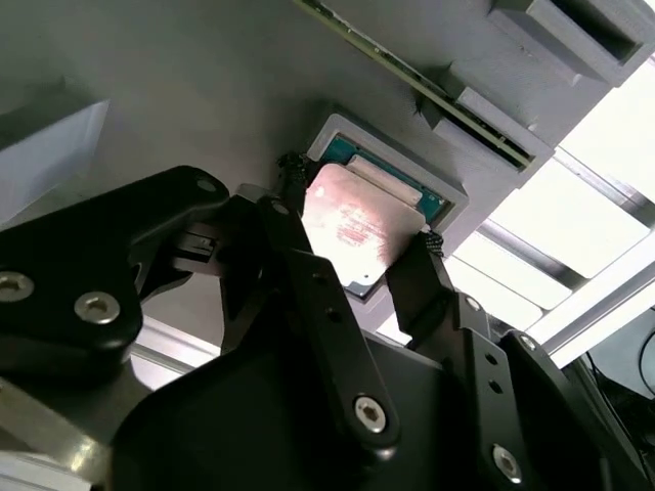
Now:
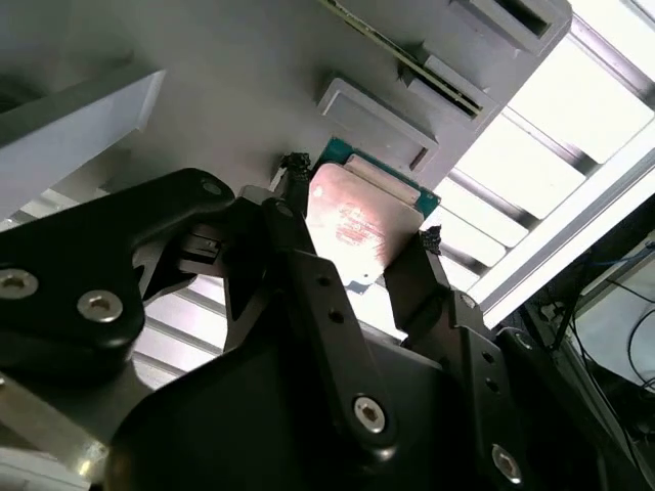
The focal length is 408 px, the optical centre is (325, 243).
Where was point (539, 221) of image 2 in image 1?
[586, 280]
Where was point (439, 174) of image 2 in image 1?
[465, 229]
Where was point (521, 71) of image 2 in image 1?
[580, 102]
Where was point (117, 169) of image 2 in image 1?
hidden
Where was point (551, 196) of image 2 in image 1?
[604, 252]
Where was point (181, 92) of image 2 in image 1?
[132, 128]
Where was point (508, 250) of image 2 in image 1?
[545, 312]
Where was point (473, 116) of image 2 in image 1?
[521, 168]
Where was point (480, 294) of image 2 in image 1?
hidden
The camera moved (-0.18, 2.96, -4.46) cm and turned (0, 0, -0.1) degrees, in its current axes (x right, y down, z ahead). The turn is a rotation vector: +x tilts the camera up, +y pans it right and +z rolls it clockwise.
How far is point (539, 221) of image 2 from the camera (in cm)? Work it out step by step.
Same point in image 1: (586, 280)
Lens distortion: small
With the camera's turn undone = (586, 280) rotated by (0, 0, 0.1) degrees = (586, 280)
Parallax in y = 280 - 221 = 59 px
Pixels from centre = 280 - 243 = 37 px
Depth = (focal length * move down - pixels from centre * move ahead) / parallax = (408 * 2.96 - 37 * (-4.46)) / 59 = (1207.68 - (-165.02)) / 59 = 1372.7 / 59 = 23.3 cm
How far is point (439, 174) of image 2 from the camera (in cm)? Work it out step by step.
Same point in image 1: (465, 229)
Lens distortion: small
With the camera's turn undone = (465, 229) rotated by (0, 0, 0.1) degrees = (465, 229)
Parallax in y = 229 - 174 = 55 px
Pixels from centre = 229 - 243 = -14 px
Depth = (focal length * move down - pixels from centre * move ahead) / parallax = (408 * 2.96 - (-14) * (-4.46)) / 55 = (1207.68 - 62.44) / 55 = 1145.24 / 55 = 20.8 cm
